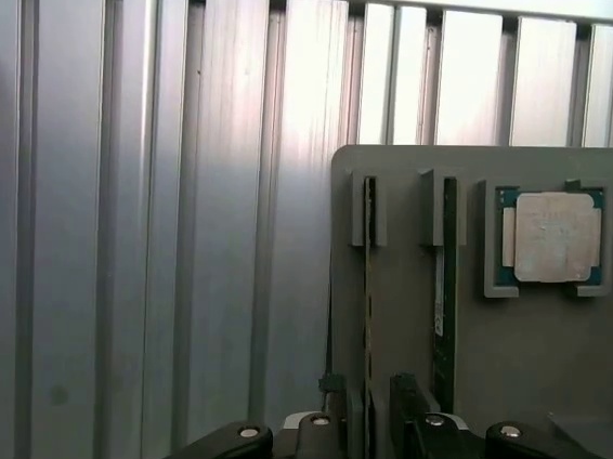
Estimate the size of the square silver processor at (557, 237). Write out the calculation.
Real size ≈ 4.3 cm
Endpoints: (557, 193), (557, 282)
Size in the image = 282 - 193 = 89 px
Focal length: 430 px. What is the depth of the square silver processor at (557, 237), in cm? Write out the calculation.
Depth = focal length * real size / size in the image = 430 * 4.3 / 89 = 20.8 cm
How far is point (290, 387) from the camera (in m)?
0.223
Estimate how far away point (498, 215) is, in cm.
20.5
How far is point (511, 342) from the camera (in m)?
0.219
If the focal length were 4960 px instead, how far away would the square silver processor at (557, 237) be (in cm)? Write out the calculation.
Depth = focal length * real size / size in the image = 4960 * 4.3 / 89 = 239.6 cm
